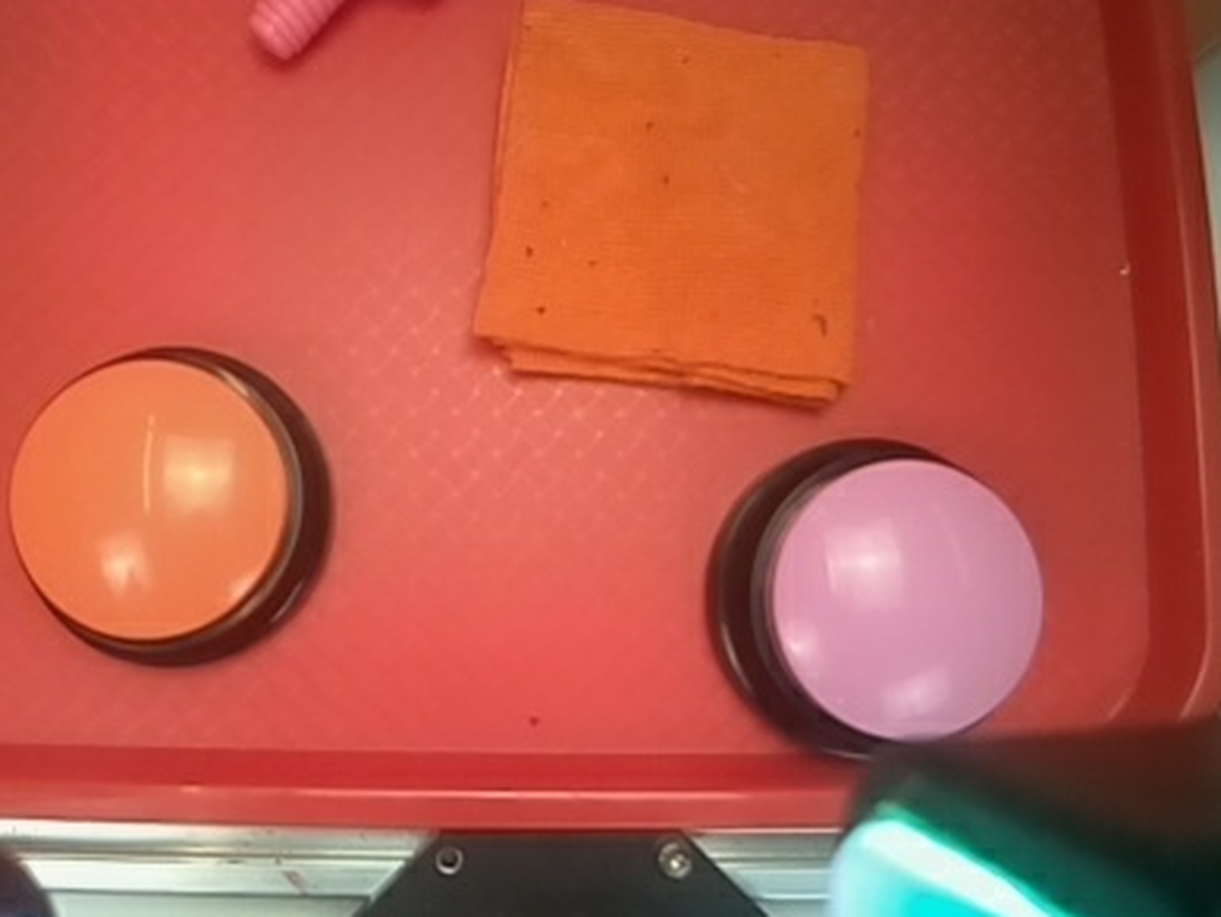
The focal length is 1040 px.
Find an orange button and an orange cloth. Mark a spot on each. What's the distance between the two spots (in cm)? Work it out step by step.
Orange button: at (152, 491), depth: about 25.8 cm
Orange cloth: at (676, 221), depth: about 28.3 cm
Offset across the image: about 15.6 cm
Depth offset = 28.3 - 25.8 = 2.5 cm
Total distance = sqrt(offset across the image^2 + depth offset^2) = sqrt(15.6^2 + 2.5^2) = 15.8 cm
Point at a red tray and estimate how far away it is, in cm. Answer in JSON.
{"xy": [61, 174], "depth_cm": 29.9}
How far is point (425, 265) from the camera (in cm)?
29.8
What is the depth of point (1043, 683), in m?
0.293
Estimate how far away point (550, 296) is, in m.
0.285
